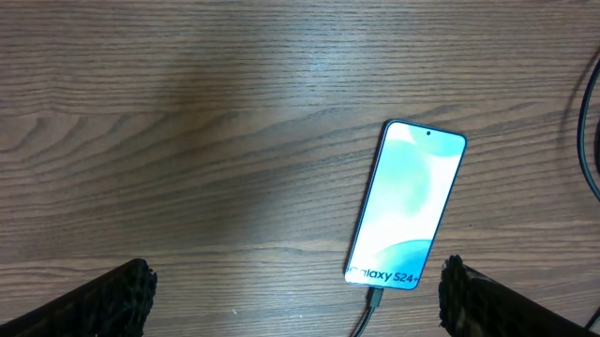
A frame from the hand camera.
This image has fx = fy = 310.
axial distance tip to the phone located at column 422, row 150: 6.7 inches.
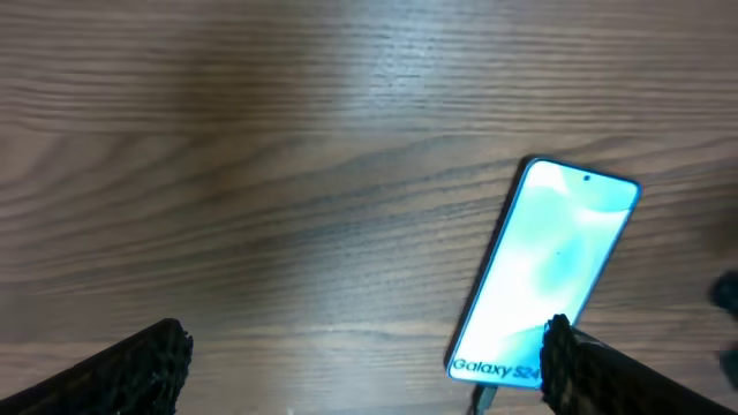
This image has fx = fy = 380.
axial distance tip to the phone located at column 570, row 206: 5.0 inches.
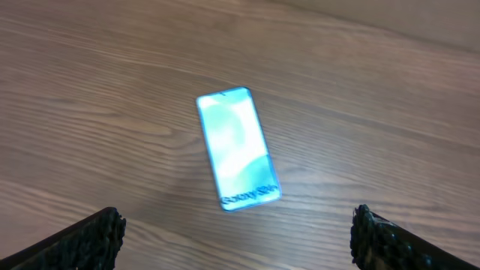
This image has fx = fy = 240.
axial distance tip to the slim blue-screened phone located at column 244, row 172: 7.5 inches.
